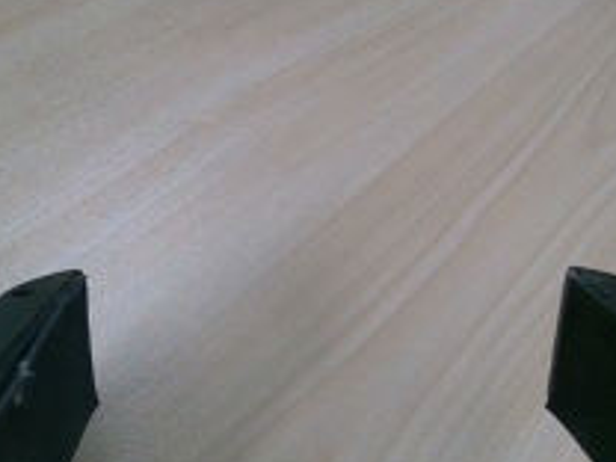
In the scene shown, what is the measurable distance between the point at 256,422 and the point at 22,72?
0.095 m

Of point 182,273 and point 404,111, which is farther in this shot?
point 404,111

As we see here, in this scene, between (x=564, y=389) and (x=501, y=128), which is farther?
(x=501, y=128)

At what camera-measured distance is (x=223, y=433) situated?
127mm

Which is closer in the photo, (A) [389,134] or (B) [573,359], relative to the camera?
(B) [573,359]

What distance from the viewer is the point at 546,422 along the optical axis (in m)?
0.158

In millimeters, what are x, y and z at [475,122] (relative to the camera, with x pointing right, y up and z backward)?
(49, 32, -197)

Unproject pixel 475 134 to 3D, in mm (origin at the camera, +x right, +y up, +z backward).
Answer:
(48, 28, -194)

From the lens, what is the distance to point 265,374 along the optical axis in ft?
0.447

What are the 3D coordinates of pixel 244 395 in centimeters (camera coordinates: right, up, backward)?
(-1.4, -3.4, -13.2)

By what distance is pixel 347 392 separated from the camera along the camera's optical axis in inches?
5.58

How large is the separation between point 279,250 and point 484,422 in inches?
2.47

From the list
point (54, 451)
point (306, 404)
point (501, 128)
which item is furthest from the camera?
point (501, 128)

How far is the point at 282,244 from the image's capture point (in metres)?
0.152

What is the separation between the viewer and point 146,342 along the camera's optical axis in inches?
5.09

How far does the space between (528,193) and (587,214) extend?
0.021 m

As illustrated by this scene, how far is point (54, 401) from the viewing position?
7.8cm

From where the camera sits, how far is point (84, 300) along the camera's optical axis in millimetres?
89

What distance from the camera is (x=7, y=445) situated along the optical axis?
0.212 feet

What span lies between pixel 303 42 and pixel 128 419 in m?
0.114

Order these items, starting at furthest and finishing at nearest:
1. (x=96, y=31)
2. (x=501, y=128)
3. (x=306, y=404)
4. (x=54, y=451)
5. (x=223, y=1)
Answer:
(x=501, y=128) → (x=223, y=1) → (x=96, y=31) → (x=306, y=404) → (x=54, y=451)

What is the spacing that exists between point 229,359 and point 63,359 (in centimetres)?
5.6

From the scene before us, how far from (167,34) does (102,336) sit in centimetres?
8.3
